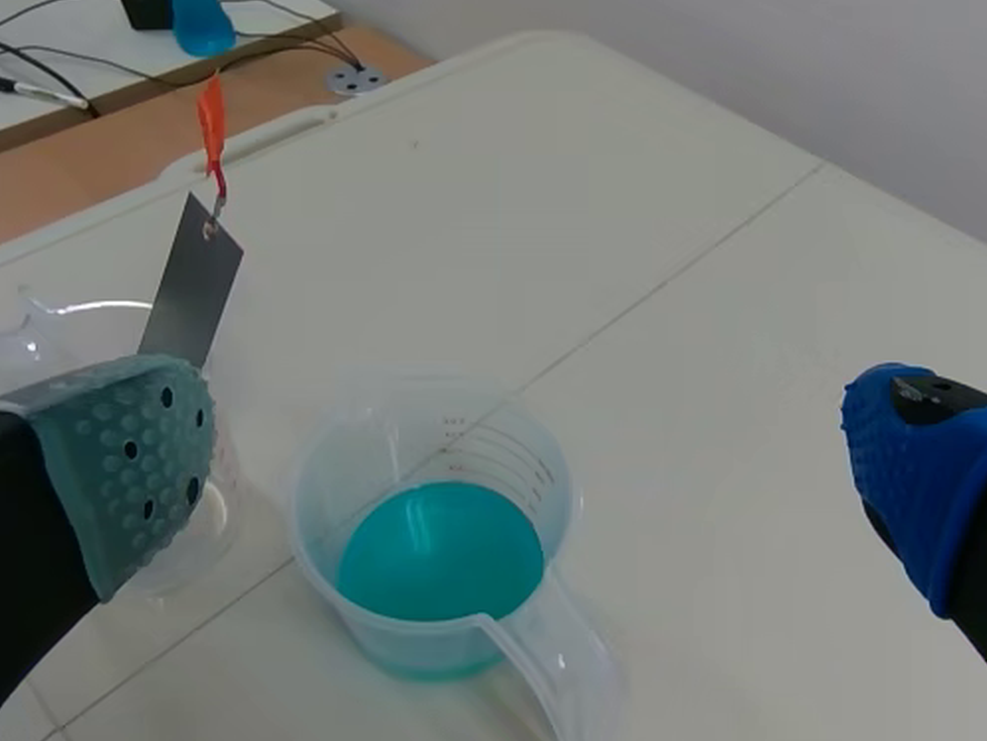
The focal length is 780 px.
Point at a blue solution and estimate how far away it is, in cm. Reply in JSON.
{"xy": [203, 28], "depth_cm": 93.7}
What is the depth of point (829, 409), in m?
0.405
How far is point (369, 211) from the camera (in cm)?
47.1
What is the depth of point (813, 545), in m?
0.352
